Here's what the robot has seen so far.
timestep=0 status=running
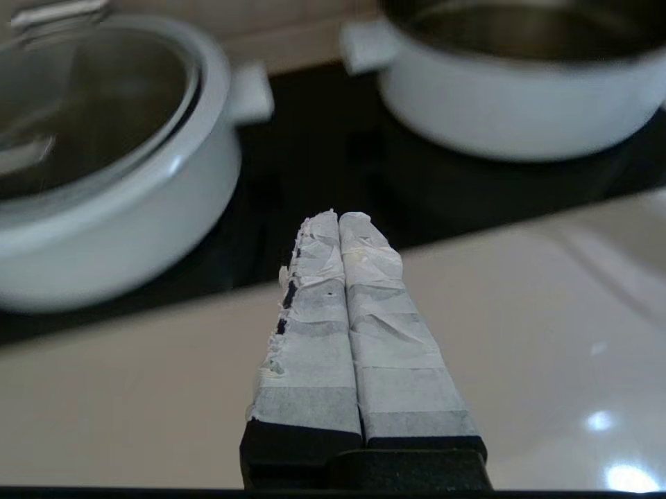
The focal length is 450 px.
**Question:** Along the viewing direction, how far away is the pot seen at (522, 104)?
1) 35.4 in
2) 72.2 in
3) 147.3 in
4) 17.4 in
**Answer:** 4) 17.4 in

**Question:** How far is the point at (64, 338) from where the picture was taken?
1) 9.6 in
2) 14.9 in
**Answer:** 2) 14.9 in

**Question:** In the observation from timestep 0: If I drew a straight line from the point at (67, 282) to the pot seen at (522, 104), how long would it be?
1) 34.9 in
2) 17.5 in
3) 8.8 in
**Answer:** 2) 17.5 in

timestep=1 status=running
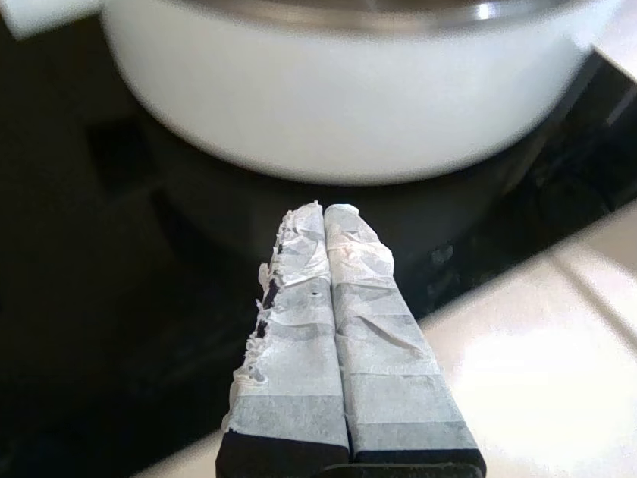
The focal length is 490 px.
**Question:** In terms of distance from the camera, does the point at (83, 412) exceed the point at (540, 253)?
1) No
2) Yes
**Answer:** 1) No

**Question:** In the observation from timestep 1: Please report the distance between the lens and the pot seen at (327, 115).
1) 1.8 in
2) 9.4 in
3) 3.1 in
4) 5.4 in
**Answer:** 2) 9.4 in

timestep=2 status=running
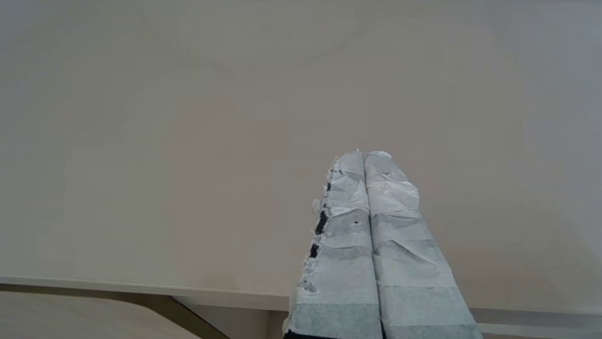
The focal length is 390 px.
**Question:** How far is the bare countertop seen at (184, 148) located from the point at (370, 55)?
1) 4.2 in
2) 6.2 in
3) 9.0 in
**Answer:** 2) 6.2 in

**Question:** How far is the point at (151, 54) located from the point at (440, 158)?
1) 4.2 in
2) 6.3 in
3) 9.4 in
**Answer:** 3) 9.4 in

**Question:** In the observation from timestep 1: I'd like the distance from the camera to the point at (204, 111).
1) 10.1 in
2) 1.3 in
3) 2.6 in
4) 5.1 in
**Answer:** 1) 10.1 in

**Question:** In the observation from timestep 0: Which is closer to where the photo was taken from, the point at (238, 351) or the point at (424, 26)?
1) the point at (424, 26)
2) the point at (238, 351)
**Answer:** 2) the point at (238, 351)

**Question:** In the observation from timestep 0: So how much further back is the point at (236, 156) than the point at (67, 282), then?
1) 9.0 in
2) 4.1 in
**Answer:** 2) 4.1 in

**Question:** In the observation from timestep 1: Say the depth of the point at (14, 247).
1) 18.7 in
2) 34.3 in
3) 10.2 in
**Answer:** 3) 10.2 in

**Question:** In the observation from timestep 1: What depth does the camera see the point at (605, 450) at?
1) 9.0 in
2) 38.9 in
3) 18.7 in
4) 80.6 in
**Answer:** 1) 9.0 in

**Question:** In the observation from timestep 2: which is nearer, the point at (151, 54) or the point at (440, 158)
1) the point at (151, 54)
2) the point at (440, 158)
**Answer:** 2) the point at (440, 158)

